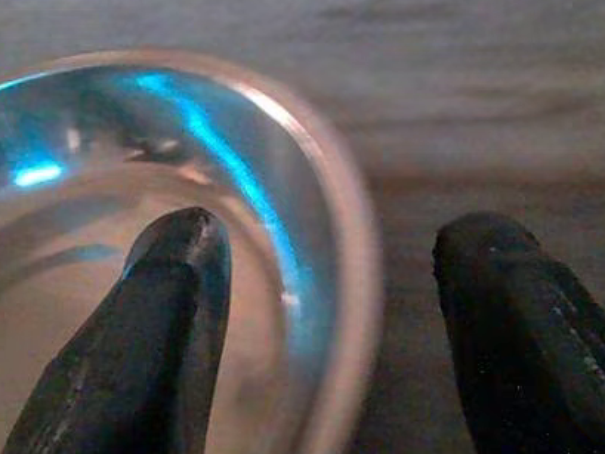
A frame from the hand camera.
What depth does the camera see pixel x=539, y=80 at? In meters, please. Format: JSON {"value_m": 0.142}
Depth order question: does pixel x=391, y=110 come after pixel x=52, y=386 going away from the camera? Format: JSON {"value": true}
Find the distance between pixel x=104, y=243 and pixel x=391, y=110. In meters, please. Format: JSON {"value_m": 0.084}
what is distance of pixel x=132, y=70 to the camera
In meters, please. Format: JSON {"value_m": 0.153}
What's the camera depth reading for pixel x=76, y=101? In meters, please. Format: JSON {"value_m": 0.158}
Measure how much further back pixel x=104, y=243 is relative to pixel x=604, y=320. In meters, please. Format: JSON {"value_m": 0.092}
